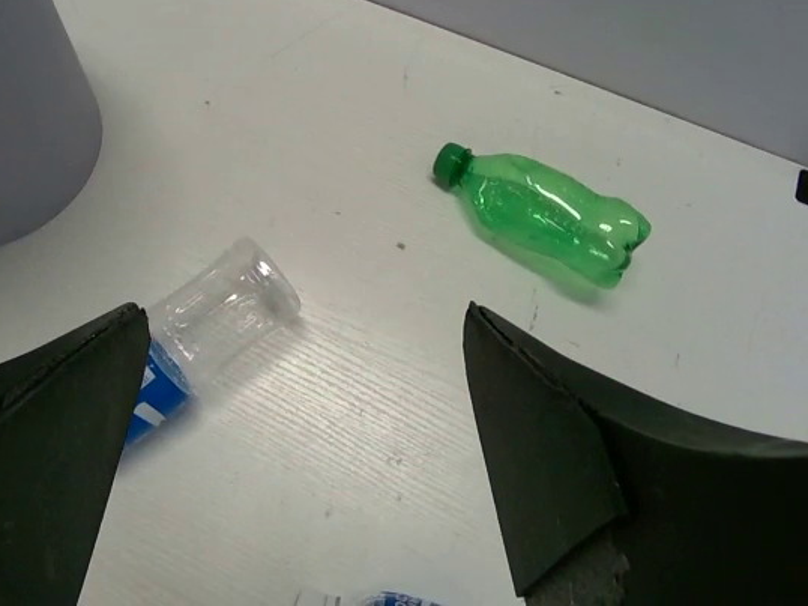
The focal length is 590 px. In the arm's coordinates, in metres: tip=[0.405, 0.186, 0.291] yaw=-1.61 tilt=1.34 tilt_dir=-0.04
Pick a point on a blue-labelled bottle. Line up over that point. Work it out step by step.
Blue-labelled bottle: at (241, 298)
Going straight down, the gripper lands at: (316, 456)
Gap right in the image ≈ -0.057 m
Gap up in the image ≈ 0.111 m
Image right, in the arm's axes = (cos(yaw), sin(yaw)) = (cos(-1.61), sin(-1.61)) = (-0.039, -0.999)
Image up, in the arm's axes = (-sin(yaw), cos(yaw)) = (0.999, -0.039)
Move = gap right × image right + gap up × image up = -0.057 × (-0.039, -0.999) + 0.111 × (0.999, -0.039) = (0.113, 0.053) m
Target = tip + move = (0.405, 0.186) + (0.113, 0.053) = (0.518, 0.239) m
Length of the move = √(0.113² + 0.053²) = 0.125 m
Already lined up (within 0.02 m)? 0.125 ≥ 0.02, so no
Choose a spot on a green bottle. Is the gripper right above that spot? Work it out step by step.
Green bottle: at (530, 206)
Going straight down, the gripper lands at: (316, 456)
Gap right in the image ≈ 0.153 m
Gap up in the image ≈ 0.167 m
Image right, in the arm's axes = (cos(yaw), sin(yaw)) = (cos(-1.61), sin(-1.61)) = (-0.039, -0.999)
Image up, in the arm's axes = (-sin(yaw), cos(yaw)) = (0.999, -0.039)
Move = gap right × image right + gap up × image up = 0.153 × (-0.039, -0.999) + 0.167 × (0.999, -0.039) = (0.161, -0.159) m
Target = tip + move = (0.405, 0.186) + (0.161, -0.159) = (0.566, 0.027) m
Length of the move = √(0.161² + (-0.159)²) = 0.226 m
Lined up (within 0.02 m)? 0.226 ≥ 0.02, so no
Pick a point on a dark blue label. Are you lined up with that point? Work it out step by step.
Dark blue label: at (164, 394)
Going straight down, the gripper lands at: (316, 456)
Gap right in the image ≈ -0.093 m
Gap up in the image ≈ 0.029 m
Image right, in the arm's axes = (cos(yaw), sin(yaw)) = (cos(-1.61), sin(-1.61)) = (-0.039, -0.999)
Image up, in the arm's axes = (-sin(yaw), cos(yaw)) = (0.999, -0.039)
Move = gap right × image right + gap up × image up = -0.093 × (-0.039, -0.999) + 0.029 × (0.999, -0.039) = (0.033, 0.092) m
Target = tip + move = (0.405, 0.186) + (0.033, 0.092) = (0.438, 0.278) m
Length of the move = √(0.033² + 0.092²) = 0.098 m
Lined up (within 0.02 m)? 0.098 ≥ 0.02, so no
